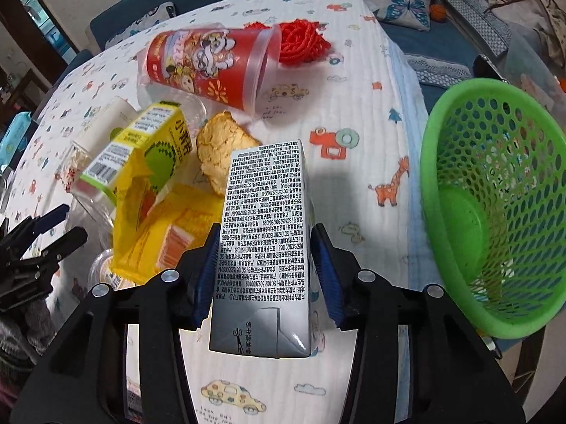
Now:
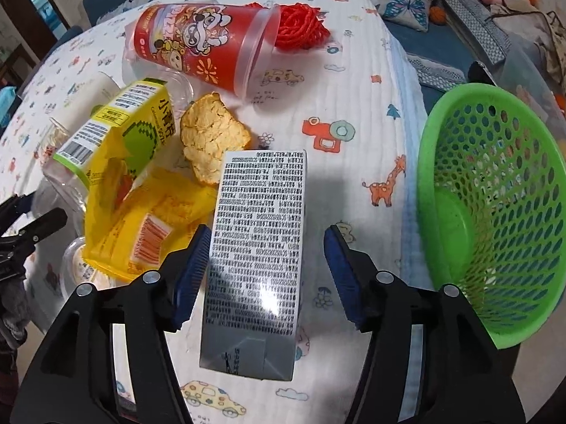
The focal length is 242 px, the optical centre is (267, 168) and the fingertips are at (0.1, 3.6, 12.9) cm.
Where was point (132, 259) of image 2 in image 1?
[157, 265]
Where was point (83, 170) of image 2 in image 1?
[109, 188]
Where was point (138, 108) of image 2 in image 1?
[156, 130]
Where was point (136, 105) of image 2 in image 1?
[154, 127]
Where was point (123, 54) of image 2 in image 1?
[137, 79]
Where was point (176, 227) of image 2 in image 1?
[197, 235]
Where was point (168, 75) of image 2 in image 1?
[181, 97]
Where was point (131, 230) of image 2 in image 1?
[156, 240]
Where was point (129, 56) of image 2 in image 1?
[143, 80]
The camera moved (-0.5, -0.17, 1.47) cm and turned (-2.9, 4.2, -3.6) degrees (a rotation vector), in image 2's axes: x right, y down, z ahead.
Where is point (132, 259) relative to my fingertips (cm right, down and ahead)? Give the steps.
Same point in image 1: (157, 265)
Lens distortion: too large to triangulate
Estimated depth: about 11.9 cm
Right of the camera: about -8.0 cm
Down from the camera: about 5.3 cm
From the fingertips = (right, down, depth) - fingertips = (-8.0, 5.3, 11.9) - (0.1, 3.6, 12.9) = (-8.1, 1.7, -1.0) cm
Between the fingers? no
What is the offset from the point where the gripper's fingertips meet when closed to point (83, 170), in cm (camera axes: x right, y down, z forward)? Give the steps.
Same point in image 1: (109, 188)
Lens distortion: too large to triangulate
Estimated depth: about 11.4 cm
Right of the camera: about -11.1 cm
Down from the camera: about 0.1 cm
From the fingertips = (right, down, depth) - fingertips = (-11.1, 0.1, 11.4) - (0.1, 3.6, 12.9) = (-11.2, -3.5, -1.5) cm
Between the fingers? no
